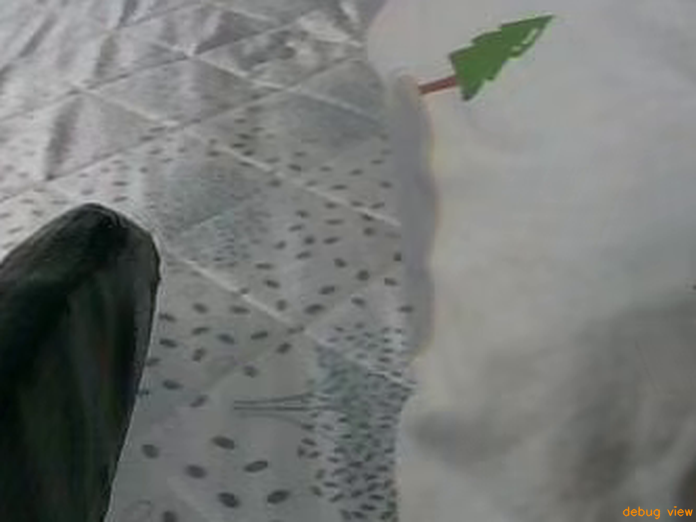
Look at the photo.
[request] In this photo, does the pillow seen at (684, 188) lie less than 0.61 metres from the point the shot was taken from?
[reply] yes
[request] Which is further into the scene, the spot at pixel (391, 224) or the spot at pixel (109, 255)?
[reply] I'd go with the spot at pixel (391, 224).
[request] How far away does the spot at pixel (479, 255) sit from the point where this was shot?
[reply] Maybe 0.292 metres.
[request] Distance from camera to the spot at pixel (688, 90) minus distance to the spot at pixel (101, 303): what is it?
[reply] 0.192 metres, approximately.
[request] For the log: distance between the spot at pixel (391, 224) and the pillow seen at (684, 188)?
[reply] They're about 0.230 metres apart.
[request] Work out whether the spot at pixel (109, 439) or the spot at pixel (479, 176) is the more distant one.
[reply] The farther one is the spot at pixel (479, 176).
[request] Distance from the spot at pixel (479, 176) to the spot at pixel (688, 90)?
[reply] It comes to 0.076 metres.
